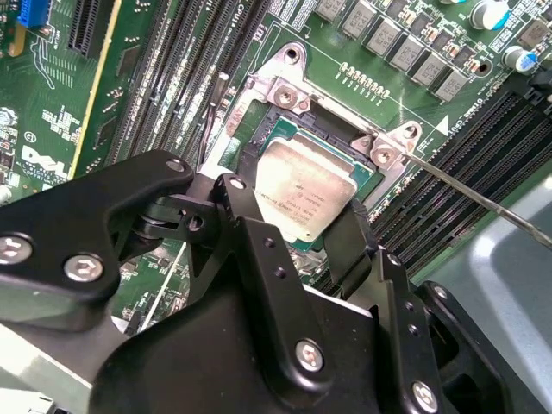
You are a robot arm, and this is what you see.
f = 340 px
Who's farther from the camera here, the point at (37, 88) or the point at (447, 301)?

point at (37, 88)

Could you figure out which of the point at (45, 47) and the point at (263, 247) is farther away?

point at (45, 47)

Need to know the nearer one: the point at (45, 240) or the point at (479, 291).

point at (45, 240)

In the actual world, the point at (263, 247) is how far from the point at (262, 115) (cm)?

7.1

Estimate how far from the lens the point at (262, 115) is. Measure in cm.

13.8

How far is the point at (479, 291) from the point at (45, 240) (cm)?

16.4

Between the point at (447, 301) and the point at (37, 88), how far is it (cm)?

17.5

